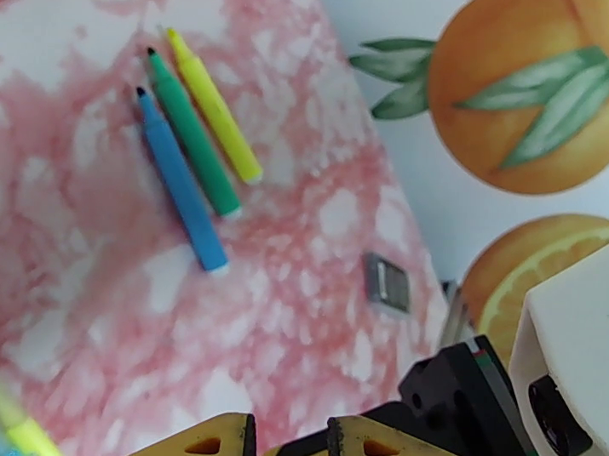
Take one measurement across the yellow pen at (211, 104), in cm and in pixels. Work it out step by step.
Actual size ≈ 12.0 cm
Edge pixels: (168, 30), (257, 182)
Apparent size = √((257 - 168)² + (182 - 30)²) = 176 px
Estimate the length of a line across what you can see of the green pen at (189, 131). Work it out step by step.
Actual size ≈ 11.9 cm
Edge pixels: (148, 48), (232, 216)
Apparent size = √((232 - 148)² + (216 - 48)²) = 188 px
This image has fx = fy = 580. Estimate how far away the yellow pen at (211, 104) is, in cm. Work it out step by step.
Distance from the camera = focal length × actual size / apparent size = 580 × 12.0 / 176 = 39.5 cm
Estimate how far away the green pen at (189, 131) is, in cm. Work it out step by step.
Distance from the camera = focal length × actual size / apparent size = 580 × 11.9 / 188 = 36.7 cm
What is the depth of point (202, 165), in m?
0.361
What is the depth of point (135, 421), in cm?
26.1
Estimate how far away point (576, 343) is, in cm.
7.8
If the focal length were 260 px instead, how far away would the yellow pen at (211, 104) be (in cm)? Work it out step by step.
Distance from the camera = focal length × actual size / apparent size = 260 × 12.0 / 176 = 17.7 cm
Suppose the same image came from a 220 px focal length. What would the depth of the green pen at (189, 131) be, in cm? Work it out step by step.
Distance from the camera = focal length × actual size / apparent size = 220 × 11.9 / 188 = 13.9 cm
